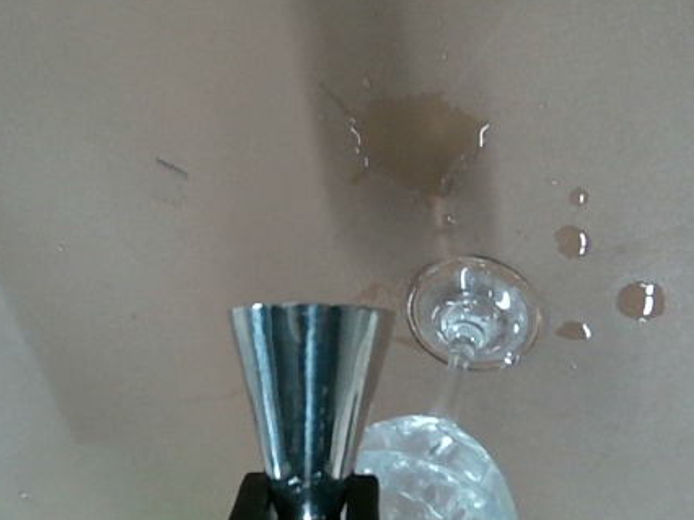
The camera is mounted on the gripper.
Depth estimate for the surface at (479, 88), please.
10.6 in
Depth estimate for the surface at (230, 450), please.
17.8 in
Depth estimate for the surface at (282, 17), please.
11.1 in
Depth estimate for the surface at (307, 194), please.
12.8 in
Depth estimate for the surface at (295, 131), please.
12.1 in
